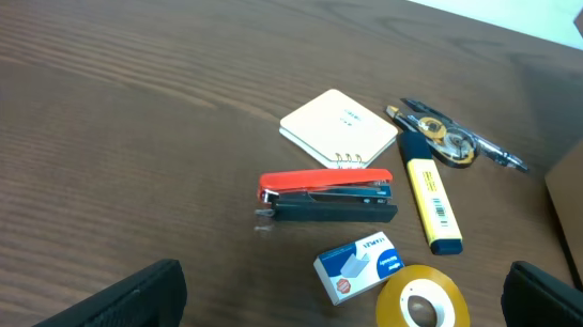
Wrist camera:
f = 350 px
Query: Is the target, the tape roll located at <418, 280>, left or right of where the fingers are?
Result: Right.
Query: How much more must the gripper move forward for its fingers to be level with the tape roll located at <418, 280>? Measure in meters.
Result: Approximately 0.093 meters.
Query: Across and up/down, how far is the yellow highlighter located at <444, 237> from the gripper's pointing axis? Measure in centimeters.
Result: Right: 7.5 centimeters; down: 9.2 centimeters.
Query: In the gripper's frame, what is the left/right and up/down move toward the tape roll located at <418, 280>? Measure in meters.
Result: Right: 0.050 meters; down: 0.096 meters.
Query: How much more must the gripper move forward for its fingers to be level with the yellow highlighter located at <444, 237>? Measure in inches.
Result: Approximately 5.1 inches.
